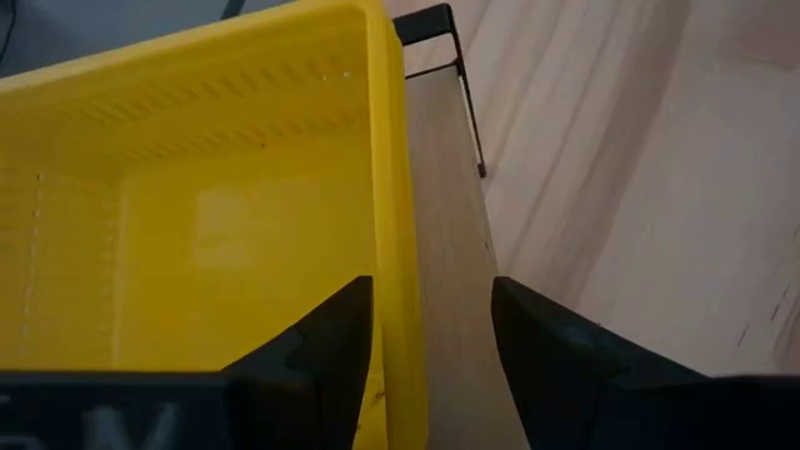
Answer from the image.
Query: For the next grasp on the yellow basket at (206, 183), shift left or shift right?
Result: left
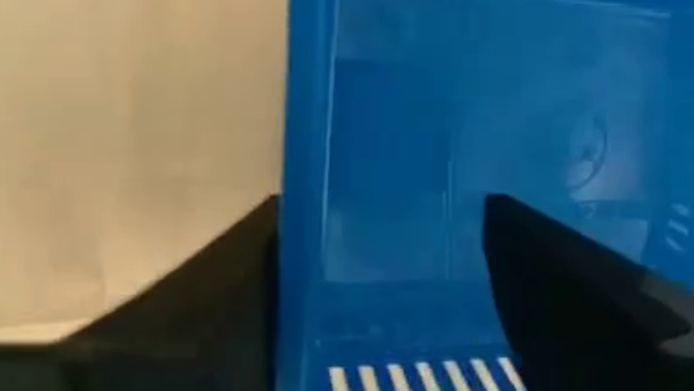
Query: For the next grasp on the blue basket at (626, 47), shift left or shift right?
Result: right
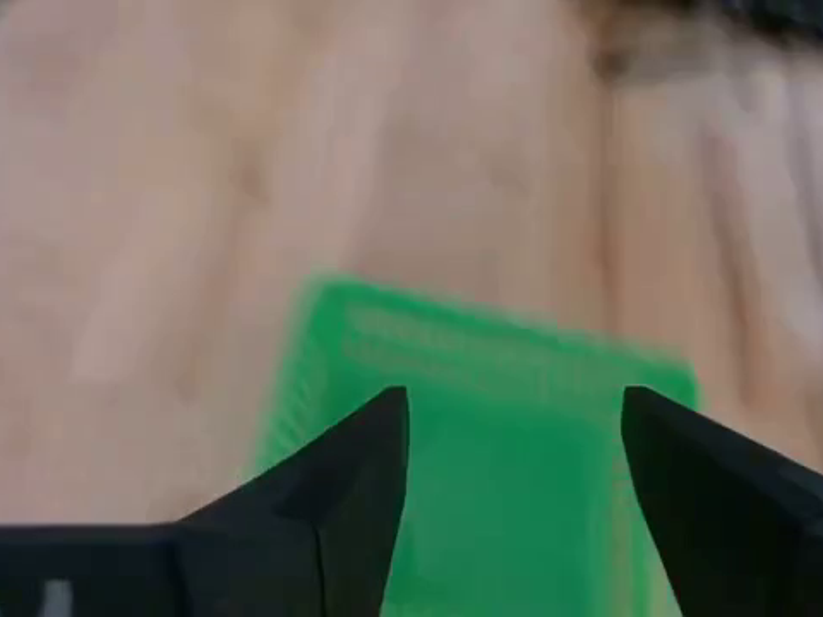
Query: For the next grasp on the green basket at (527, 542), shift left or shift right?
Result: right
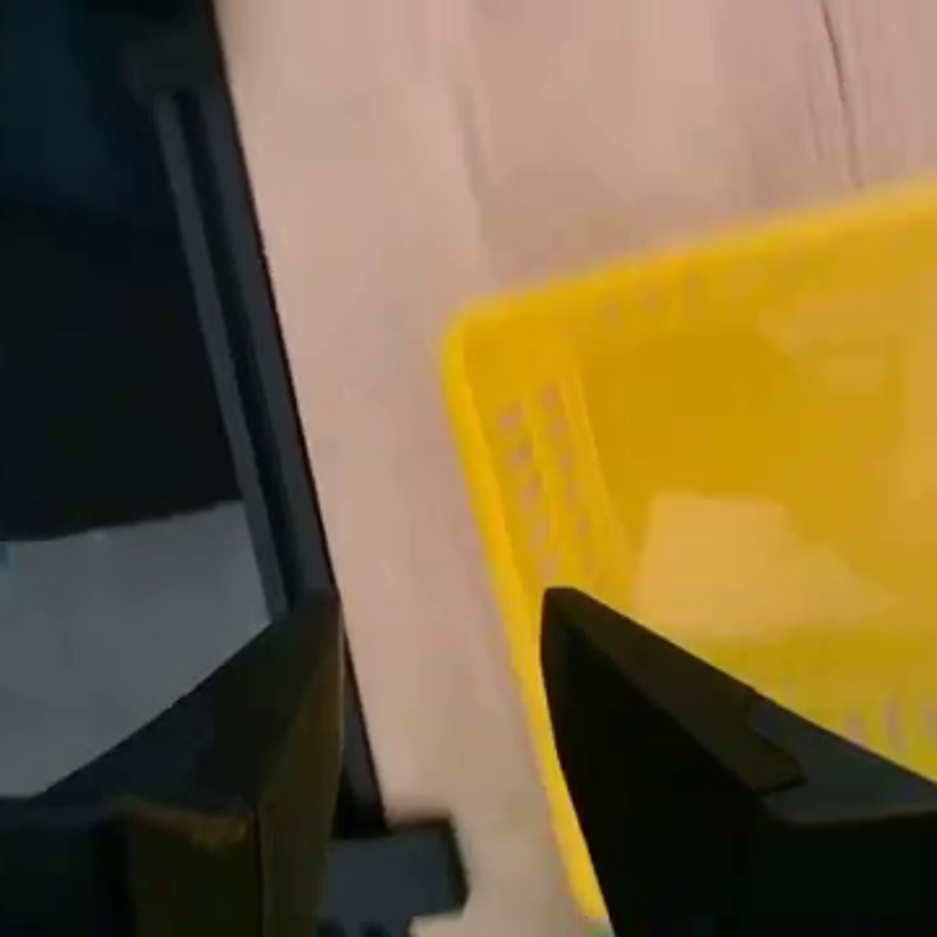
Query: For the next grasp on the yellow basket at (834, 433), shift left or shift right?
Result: right
